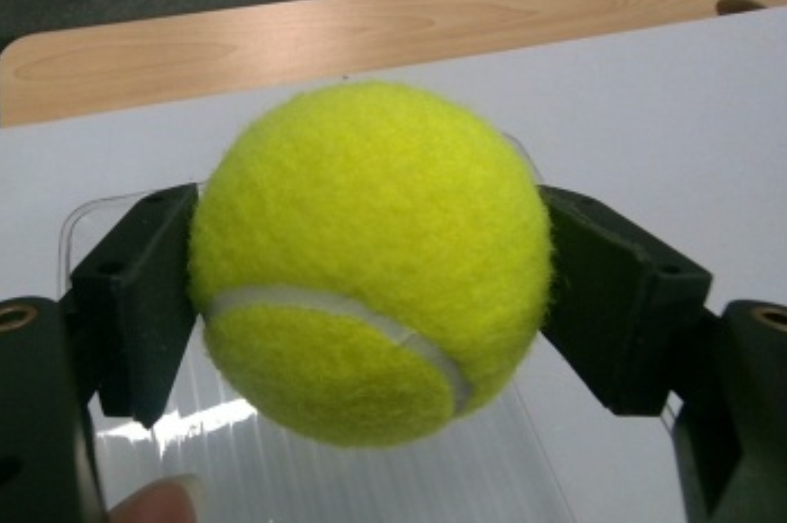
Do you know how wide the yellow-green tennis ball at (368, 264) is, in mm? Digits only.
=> 54
